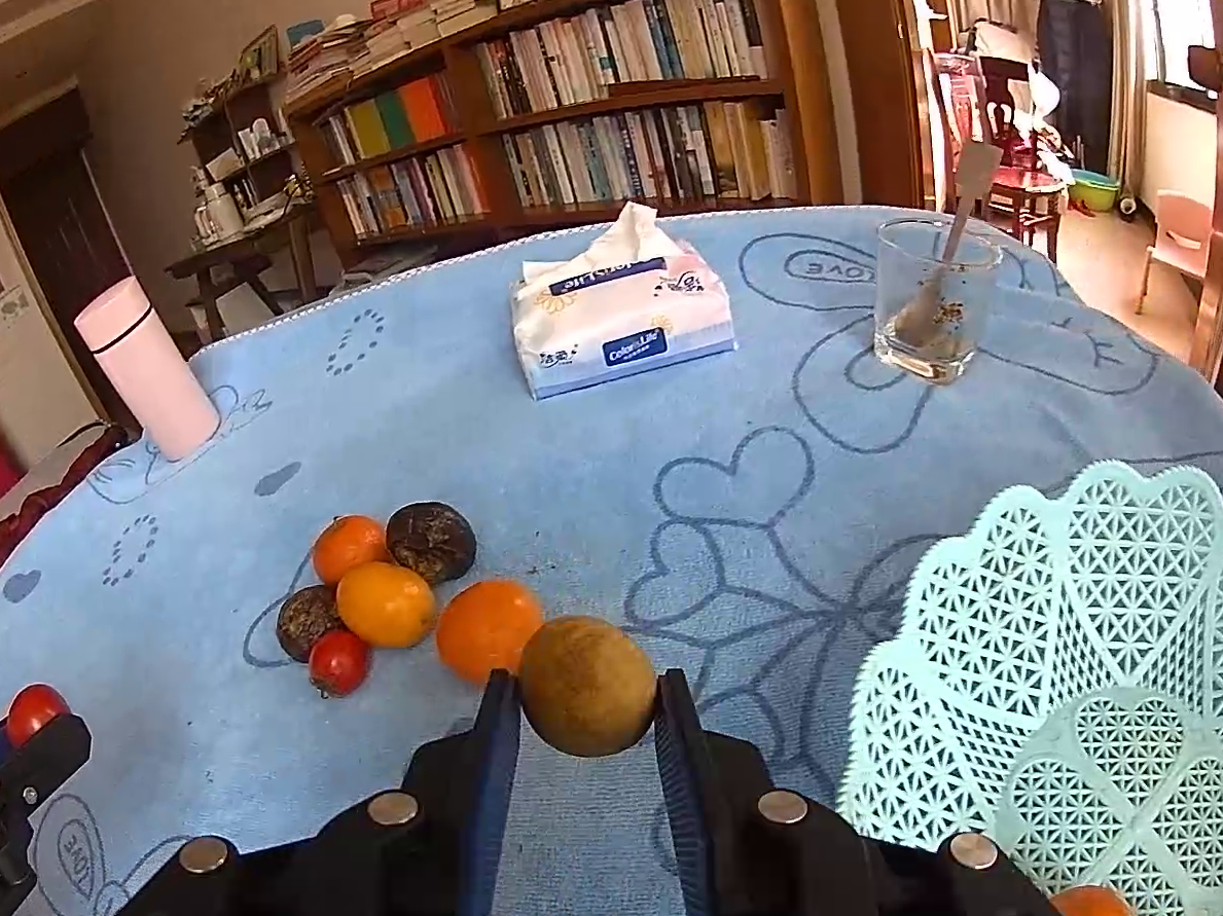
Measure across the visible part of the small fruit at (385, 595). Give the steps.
Real size ≈ 3.5 cm
Edge pixels: (385, 562), (385, 647)
Apparent size = 647 - 562 = 85 px
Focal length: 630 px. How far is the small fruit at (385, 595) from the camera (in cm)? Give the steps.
Depth = focal length × real size / apparent size = 630 × 3.5 / 85 = 25.9 cm
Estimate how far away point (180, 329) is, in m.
3.86
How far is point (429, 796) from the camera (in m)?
0.08
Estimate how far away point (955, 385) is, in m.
0.29
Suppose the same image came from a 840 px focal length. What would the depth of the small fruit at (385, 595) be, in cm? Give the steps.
Depth = focal length × real size / apparent size = 840 × 3.5 / 85 = 34.6 cm
